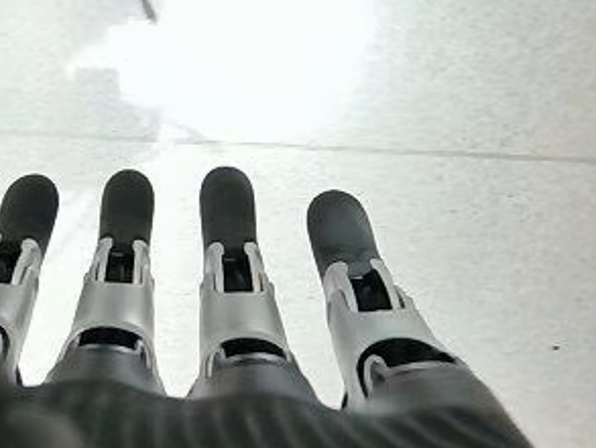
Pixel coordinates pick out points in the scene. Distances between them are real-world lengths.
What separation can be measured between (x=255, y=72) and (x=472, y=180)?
8.35 inches

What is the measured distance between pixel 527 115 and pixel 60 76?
1.308ft

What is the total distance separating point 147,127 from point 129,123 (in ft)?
0.057

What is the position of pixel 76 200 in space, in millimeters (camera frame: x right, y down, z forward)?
(-208, -21, 548)

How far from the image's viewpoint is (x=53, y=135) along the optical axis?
52.0 centimetres

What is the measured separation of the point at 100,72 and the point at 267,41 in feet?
0.483

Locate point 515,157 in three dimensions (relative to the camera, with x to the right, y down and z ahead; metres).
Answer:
(0.177, -0.058, 0.585)

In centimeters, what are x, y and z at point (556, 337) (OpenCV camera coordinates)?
(22.8, 10.3, 65.1)

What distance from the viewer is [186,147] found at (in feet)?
1.795

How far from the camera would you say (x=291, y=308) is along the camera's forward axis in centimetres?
62.4

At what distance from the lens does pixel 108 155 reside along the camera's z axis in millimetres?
538

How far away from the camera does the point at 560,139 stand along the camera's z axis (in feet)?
1.907

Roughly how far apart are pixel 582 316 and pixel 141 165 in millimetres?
424

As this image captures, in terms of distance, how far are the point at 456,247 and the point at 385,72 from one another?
0.176 metres

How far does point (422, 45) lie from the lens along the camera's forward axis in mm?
542

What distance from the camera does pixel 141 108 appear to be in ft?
1.726

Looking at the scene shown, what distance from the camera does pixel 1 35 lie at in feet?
1.566

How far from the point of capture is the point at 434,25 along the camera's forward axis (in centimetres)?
53.7
